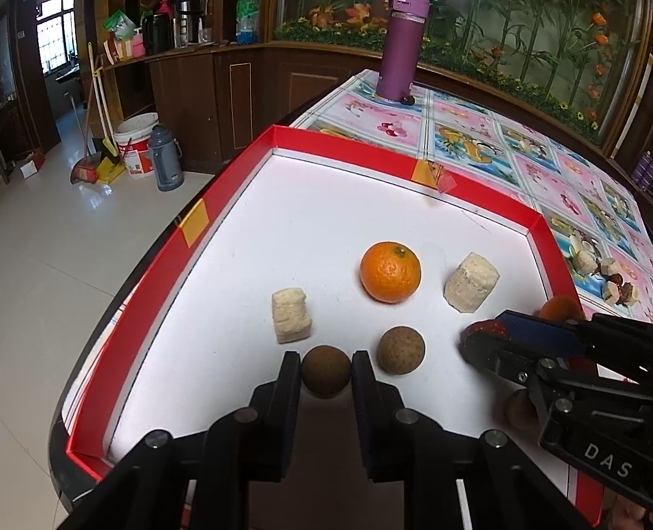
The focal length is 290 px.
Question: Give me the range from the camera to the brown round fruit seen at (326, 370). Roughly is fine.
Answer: 0.11 m

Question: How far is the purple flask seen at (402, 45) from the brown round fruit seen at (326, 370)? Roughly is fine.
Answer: 0.50 m

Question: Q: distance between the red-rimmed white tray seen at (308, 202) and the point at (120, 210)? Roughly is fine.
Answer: 1.56 m

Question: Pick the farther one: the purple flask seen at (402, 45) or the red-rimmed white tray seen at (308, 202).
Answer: The purple flask

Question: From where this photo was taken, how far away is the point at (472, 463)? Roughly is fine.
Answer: 0.06 m

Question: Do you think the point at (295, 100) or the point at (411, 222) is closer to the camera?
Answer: The point at (411, 222)

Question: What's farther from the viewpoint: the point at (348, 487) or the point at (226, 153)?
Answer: The point at (226, 153)

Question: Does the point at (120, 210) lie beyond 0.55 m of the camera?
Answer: Yes

